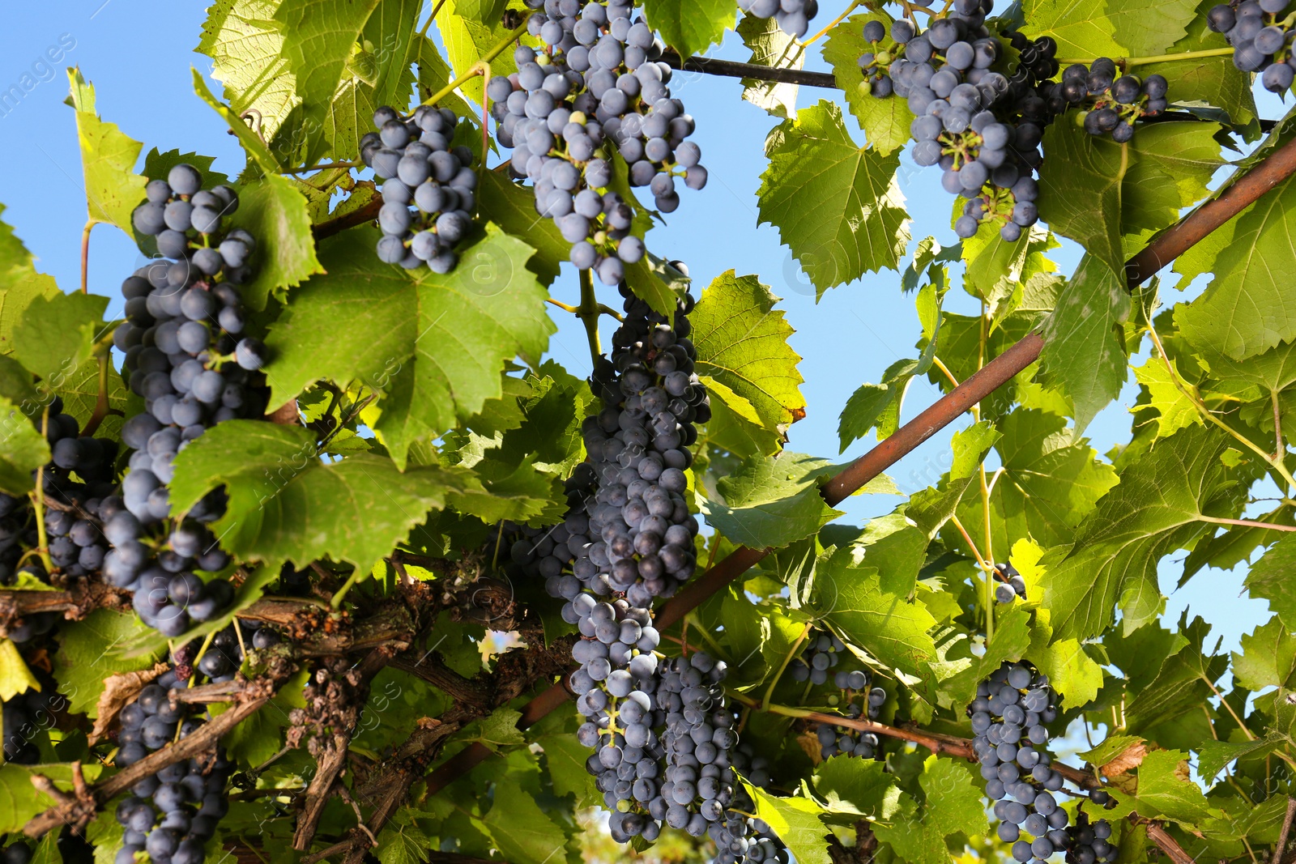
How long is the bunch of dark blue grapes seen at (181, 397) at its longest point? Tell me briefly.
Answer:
8.5 in.
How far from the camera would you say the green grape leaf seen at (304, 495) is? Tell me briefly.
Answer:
I'd estimate 23.6 in.
